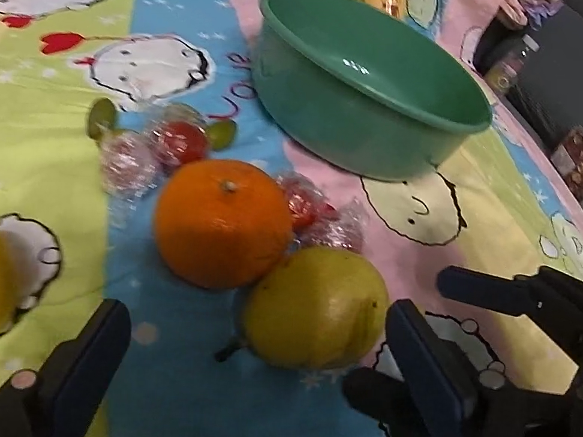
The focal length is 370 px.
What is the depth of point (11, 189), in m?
0.17
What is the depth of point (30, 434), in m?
0.05
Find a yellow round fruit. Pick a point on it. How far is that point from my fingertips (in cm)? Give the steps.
Where the fingertips would meet: pixel (262, 301), depth ≈ 13.1 cm
Yellow round fruit: pixel (316, 312), depth ≈ 13.4 cm
Forward = object depth - fingertip depth = 13.4 - 13.1 = 0.3 cm
Right of the fingertips ≈ 2.0 cm
Down from the fingertips ≈ 0.6 cm
Total distance = √(forward² + right² + down²) = √(0.3² + 2.0² + 0.6²) = 2.1 cm
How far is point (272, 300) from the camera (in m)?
0.14
